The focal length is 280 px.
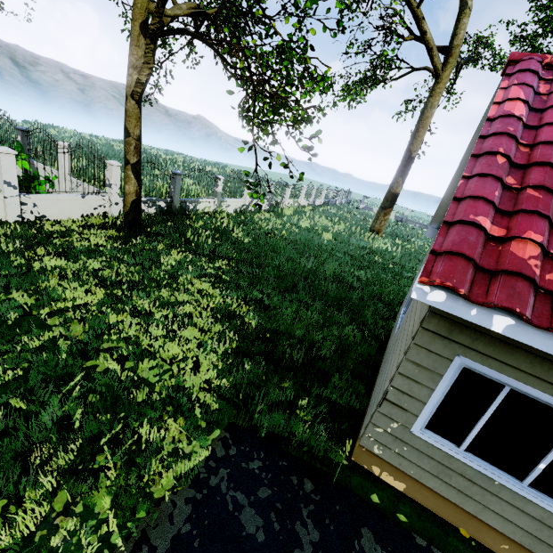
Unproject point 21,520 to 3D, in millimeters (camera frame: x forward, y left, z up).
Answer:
(2939, 2636, -2528)

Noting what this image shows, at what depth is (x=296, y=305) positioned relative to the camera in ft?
29.2

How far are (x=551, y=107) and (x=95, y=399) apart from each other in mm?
7746

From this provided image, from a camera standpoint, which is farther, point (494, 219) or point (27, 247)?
point (27, 247)

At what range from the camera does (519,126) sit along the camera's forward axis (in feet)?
12.8

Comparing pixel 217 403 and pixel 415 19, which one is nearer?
pixel 217 403

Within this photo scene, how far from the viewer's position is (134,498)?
3.27 metres

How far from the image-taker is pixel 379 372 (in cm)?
625

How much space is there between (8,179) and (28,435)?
8.43m

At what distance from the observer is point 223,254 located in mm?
11121

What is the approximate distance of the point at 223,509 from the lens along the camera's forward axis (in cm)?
353

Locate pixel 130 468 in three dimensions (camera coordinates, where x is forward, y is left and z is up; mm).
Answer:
(3713, 1911, -2521)

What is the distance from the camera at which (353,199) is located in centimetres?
5773

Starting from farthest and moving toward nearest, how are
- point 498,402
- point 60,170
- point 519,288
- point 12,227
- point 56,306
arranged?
1. point 60,170
2. point 12,227
3. point 56,306
4. point 498,402
5. point 519,288

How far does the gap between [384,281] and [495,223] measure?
31.8 ft

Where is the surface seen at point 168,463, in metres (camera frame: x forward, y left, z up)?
(3.73, 1.42, -2.46)

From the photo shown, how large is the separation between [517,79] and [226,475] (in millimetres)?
7274

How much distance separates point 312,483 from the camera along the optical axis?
13.4ft

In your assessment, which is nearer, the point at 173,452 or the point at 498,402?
the point at 498,402

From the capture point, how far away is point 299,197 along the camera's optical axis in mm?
28267

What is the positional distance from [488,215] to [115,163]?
12.3m

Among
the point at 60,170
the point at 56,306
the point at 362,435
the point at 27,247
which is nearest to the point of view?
the point at 362,435

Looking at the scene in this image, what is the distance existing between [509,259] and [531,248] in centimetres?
27
